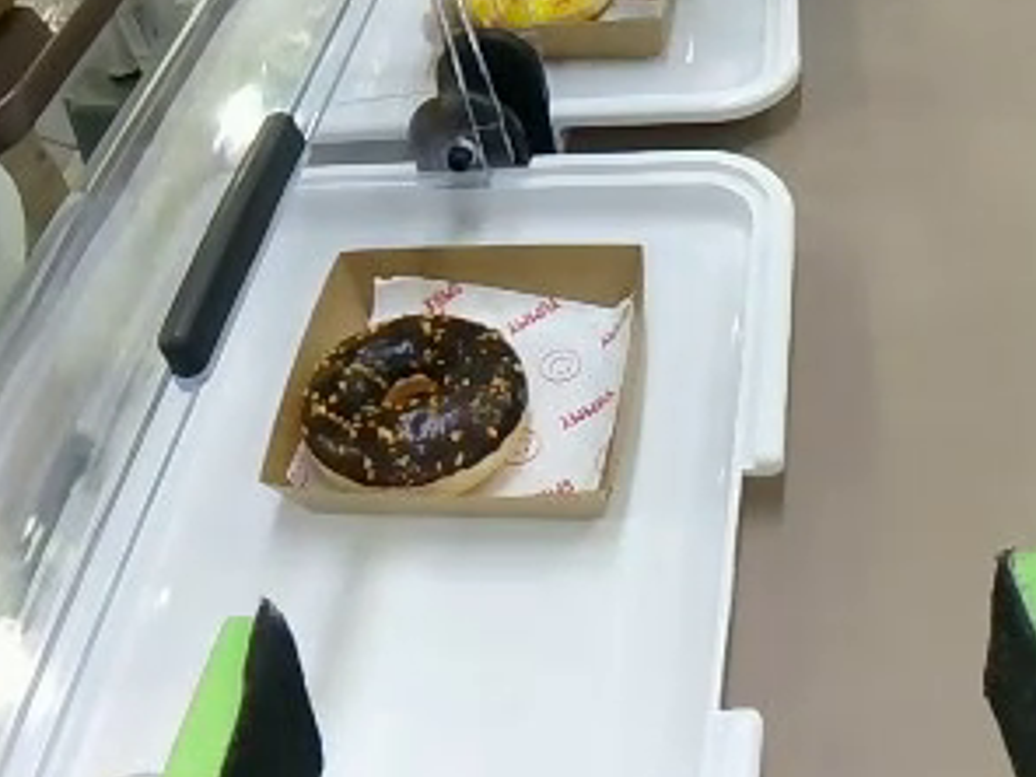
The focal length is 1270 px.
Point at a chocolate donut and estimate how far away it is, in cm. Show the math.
Pixel: (414, 407)
Edges: (306, 404), (526, 404)
Size in the image = 526 - 306 = 220 px
True size ≈ 9.0 cm
Depth = focal length × true size / size in the image = 1270 × 9.0 / 220 = 52.0 cm
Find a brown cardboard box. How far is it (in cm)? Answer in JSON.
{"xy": [572, 274], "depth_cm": 55.8}
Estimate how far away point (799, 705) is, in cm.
41.7
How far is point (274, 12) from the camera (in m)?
0.460
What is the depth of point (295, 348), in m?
0.572
